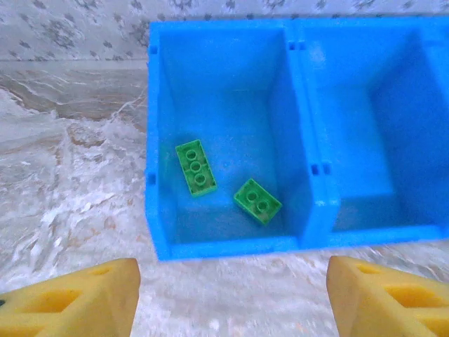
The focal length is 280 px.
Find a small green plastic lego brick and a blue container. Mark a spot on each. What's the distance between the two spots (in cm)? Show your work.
Small green plastic lego brick: pixel (201, 182), depth ≈ 33.3 cm
Blue container: pixel (278, 103), depth ≈ 33.0 cm
Difference across the image ≈ 13.2 cm
Depth difference = 33.3 − 33.0 = 0.3 cm
Straight-line distance = √(difference across the image² + depth difference²) = √(13.2² + 0.3²) = 13.2 cm
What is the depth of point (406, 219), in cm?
33.9
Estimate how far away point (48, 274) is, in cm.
30.7
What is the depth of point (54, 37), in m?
0.377
